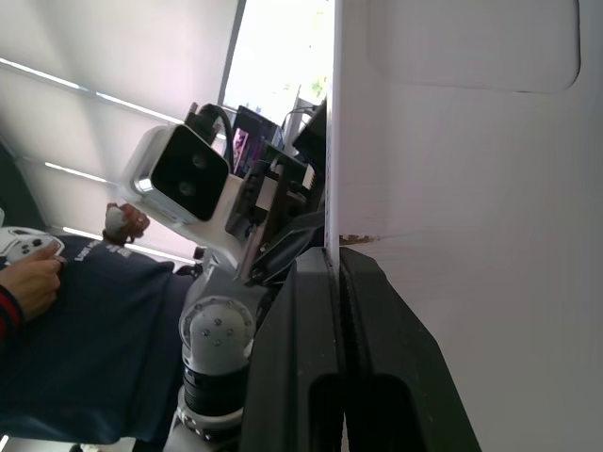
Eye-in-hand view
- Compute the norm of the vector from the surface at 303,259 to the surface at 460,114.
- 87 mm
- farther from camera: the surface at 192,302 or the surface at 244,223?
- the surface at 192,302
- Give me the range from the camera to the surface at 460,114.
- 132 mm
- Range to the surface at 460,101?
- 134 mm
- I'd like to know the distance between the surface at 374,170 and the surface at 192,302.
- 209 mm
